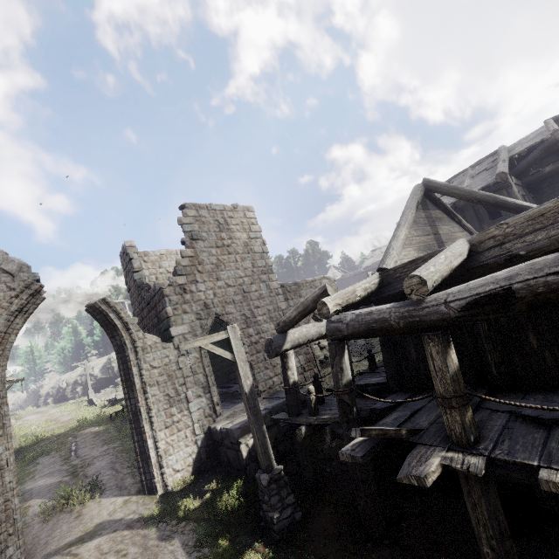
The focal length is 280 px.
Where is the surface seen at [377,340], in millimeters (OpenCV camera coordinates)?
(6762, 4177, 19234)

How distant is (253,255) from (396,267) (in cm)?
891

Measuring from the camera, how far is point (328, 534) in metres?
5.97

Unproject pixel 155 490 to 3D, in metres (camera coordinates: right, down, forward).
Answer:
(-4.04, 6.84, 9.06)

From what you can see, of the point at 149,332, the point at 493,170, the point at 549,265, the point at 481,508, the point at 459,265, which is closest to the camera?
the point at 549,265

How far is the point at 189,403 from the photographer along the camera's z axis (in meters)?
10.5

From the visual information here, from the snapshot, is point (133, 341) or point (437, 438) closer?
point (437, 438)

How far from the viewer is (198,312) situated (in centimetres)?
1201

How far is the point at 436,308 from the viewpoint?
418 cm

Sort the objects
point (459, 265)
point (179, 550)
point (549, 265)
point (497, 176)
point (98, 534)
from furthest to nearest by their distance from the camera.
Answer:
1. point (497, 176)
2. point (98, 534)
3. point (179, 550)
4. point (459, 265)
5. point (549, 265)

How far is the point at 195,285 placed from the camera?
40.5ft

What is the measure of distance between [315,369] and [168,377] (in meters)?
8.48

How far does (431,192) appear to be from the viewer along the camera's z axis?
11.2 meters

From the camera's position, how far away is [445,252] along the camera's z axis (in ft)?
17.2

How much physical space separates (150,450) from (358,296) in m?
8.51

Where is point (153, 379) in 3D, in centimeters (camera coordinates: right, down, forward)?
(-460, 364, 1018)

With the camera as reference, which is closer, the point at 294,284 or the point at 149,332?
the point at 149,332

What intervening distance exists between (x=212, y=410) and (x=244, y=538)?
4898 mm

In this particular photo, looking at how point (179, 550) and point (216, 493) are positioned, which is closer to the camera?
point (179, 550)

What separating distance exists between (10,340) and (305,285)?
13666mm

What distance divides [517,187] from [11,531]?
2567 cm

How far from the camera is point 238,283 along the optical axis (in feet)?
44.8

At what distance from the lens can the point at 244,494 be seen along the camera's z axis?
791cm
